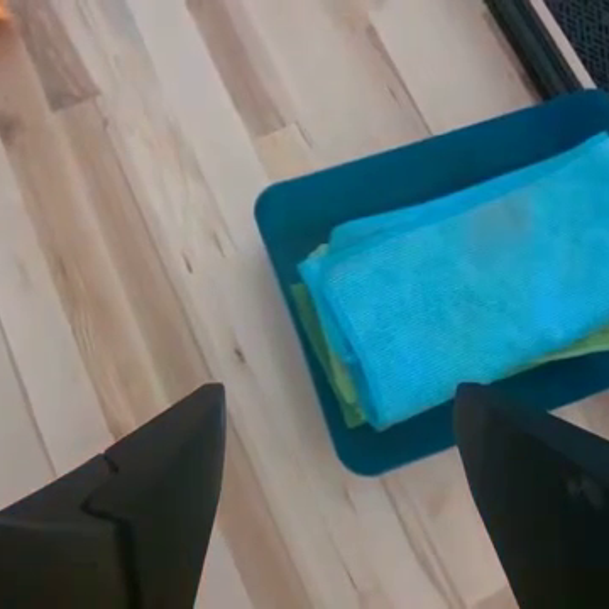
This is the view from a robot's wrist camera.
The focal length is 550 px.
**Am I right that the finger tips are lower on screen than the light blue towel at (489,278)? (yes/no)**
Yes.

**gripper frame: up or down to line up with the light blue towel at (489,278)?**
Down.

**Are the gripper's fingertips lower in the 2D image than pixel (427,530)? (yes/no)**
No.

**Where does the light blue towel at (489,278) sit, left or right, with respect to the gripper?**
Right.

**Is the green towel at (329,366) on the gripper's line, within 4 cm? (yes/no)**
No.

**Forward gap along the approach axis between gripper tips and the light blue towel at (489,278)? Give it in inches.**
~8.2 in.

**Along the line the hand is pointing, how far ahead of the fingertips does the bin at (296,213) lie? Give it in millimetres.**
~254 mm.

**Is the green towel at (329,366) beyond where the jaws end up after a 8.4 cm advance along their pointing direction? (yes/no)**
Yes.

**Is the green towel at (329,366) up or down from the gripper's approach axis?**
Down.

